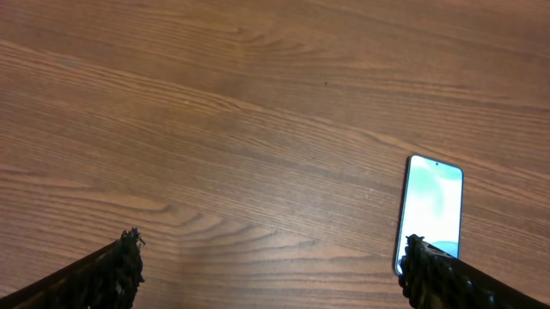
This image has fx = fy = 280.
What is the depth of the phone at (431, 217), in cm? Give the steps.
Real size ≈ 7.7 cm
Opposite edges: (401, 213), (460, 221)
Size in the image = √((460 - 401)² + (221 - 213)²) = 60 px
Distance = focal length · real size / size in the image = 280 · 7.7 / 60 = 35.9 cm
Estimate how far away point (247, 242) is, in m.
0.329
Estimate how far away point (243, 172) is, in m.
0.356
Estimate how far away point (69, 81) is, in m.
0.378
